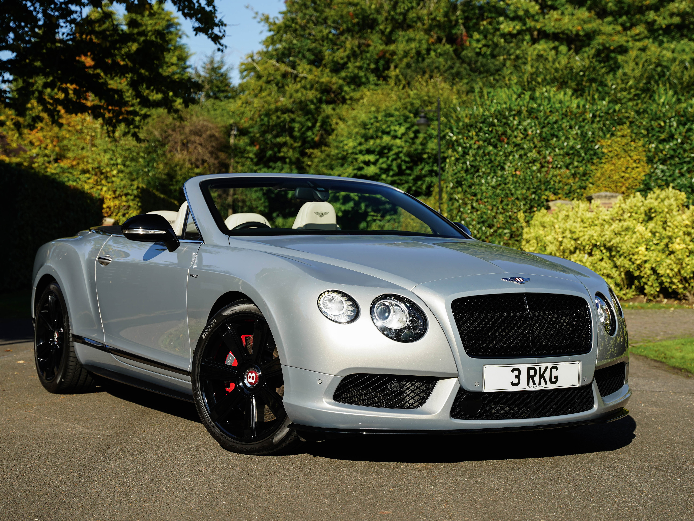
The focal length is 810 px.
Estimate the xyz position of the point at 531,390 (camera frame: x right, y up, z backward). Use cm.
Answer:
(86, -61, -378)

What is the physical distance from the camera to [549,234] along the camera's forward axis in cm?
1463

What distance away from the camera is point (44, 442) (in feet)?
14.9

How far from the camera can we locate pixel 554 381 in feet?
12.6

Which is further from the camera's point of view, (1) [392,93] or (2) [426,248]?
(1) [392,93]

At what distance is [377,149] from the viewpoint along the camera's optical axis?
28.5m

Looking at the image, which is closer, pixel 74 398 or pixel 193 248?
pixel 193 248

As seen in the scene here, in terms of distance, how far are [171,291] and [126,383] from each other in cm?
101

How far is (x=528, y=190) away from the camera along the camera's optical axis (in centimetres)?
1760

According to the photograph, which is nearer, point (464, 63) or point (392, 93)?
point (392, 93)

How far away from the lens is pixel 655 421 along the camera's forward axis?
5.22 m

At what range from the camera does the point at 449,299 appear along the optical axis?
3.70m

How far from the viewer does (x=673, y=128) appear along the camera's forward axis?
18126 mm

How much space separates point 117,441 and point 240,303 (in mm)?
1163

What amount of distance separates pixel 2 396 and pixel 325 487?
129 inches

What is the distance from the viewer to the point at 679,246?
13290mm

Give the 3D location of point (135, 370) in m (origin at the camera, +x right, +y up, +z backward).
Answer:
(-1.33, -0.69, -5.08)

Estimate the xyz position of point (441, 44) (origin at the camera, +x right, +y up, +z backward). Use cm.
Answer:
(465, 1059, -3976)

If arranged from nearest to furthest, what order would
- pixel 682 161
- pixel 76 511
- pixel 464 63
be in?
pixel 76 511, pixel 682 161, pixel 464 63

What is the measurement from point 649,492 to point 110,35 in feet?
47.1

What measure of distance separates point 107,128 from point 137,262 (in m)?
12.6

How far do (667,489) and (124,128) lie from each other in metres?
22.8

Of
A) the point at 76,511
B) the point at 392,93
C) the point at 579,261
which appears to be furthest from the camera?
the point at 392,93
